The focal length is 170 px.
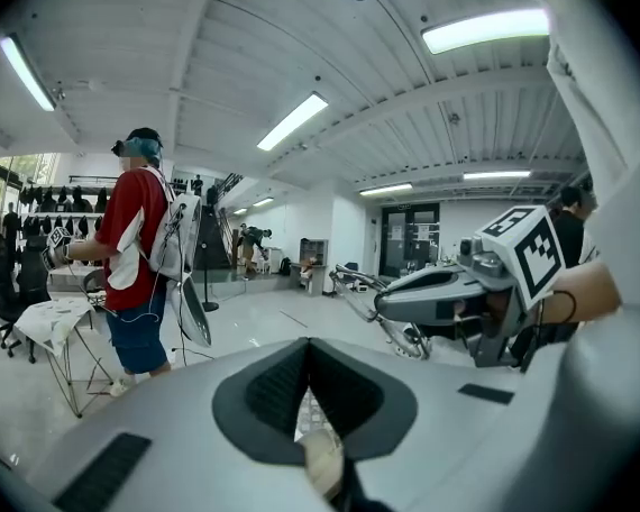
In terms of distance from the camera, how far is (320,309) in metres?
2.927

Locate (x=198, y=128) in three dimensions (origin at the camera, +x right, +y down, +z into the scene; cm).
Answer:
(-180.6, -196.2, 181.0)

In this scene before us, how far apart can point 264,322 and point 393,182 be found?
12.134 ft

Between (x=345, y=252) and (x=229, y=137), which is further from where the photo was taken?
(x=345, y=252)

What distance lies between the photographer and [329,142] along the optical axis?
2.165 metres

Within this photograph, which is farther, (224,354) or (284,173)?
(284,173)

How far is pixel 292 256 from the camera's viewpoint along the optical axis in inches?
179.46

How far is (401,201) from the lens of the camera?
14.530ft

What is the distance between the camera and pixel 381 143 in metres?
2.356

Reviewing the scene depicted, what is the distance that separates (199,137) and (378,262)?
5557 millimetres

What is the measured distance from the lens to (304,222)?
14.030 feet

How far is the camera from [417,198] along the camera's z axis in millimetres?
4183

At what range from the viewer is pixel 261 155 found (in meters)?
2.821

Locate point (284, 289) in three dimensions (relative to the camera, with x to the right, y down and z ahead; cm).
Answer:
(-85.4, 81.3, 400.9)

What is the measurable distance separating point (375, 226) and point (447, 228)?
6.699 ft

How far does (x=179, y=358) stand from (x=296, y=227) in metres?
3.842

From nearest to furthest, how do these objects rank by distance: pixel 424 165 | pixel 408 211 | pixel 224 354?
pixel 224 354 → pixel 424 165 → pixel 408 211

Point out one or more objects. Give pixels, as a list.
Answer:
- case (322, 462)
- red shirt (136, 259)
